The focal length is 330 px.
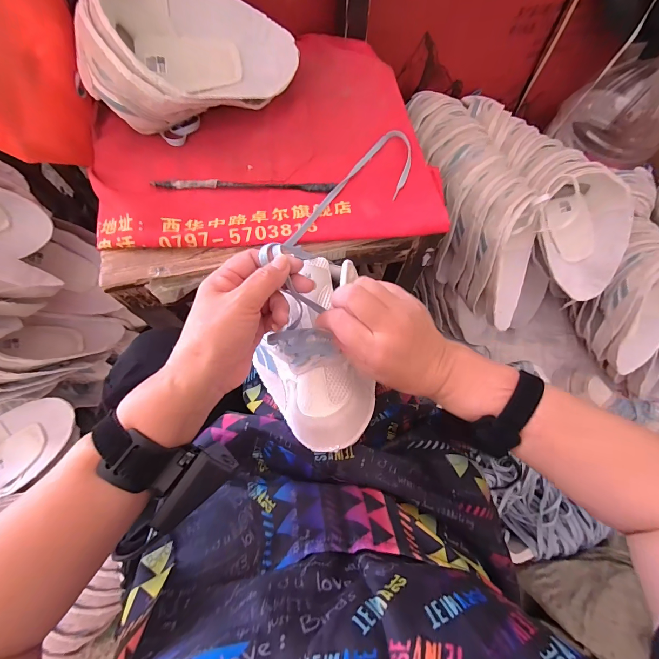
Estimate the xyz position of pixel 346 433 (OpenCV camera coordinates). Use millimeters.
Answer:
(16, 99, 316)

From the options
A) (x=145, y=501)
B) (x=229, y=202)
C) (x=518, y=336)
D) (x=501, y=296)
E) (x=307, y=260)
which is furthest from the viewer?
(x=518, y=336)

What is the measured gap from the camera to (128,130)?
43.9cm

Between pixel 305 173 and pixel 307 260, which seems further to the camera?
pixel 305 173

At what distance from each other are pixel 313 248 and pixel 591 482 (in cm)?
34.3

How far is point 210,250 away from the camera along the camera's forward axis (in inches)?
15.84

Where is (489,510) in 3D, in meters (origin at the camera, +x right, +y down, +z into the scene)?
(0.162, 0.184, 0.336)

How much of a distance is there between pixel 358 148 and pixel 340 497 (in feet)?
1.393

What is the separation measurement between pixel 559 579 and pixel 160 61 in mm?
982

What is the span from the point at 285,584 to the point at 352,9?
668 millimetres

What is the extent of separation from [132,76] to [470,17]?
0.575 m

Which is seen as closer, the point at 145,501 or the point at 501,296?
the point at 145,501

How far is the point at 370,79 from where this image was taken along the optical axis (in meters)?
0.480

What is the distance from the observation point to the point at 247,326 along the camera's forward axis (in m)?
0.261

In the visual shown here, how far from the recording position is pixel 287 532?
0.278m

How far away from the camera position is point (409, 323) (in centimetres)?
27.5

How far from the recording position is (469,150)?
0.568m

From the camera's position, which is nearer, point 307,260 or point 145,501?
point 145,501

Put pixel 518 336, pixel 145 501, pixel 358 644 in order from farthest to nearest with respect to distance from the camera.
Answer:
pixel 518 336, pixel 145 501, pixel 358 644

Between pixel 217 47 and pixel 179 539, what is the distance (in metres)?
0.586

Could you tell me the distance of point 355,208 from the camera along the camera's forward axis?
0.418 metres

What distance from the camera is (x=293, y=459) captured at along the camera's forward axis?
1.142 feet

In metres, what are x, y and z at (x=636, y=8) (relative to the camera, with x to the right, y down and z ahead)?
(0.529, -0.552, 0.571)
